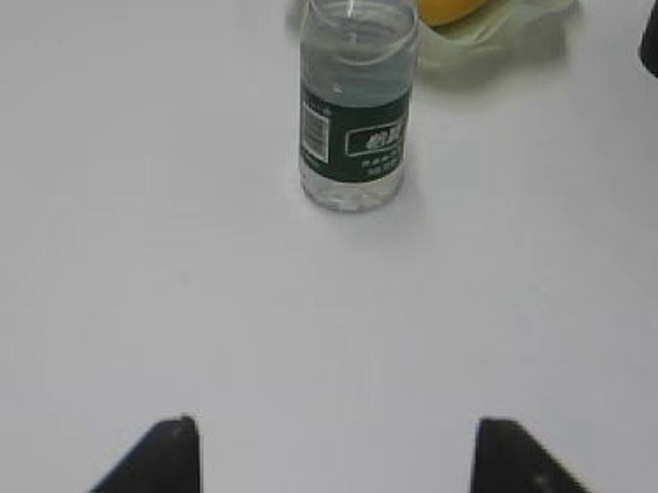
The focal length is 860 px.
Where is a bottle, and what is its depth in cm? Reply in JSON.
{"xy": [362, 25], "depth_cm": 40.4}
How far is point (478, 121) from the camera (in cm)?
53.7
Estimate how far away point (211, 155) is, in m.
0.513
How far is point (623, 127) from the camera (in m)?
0.535
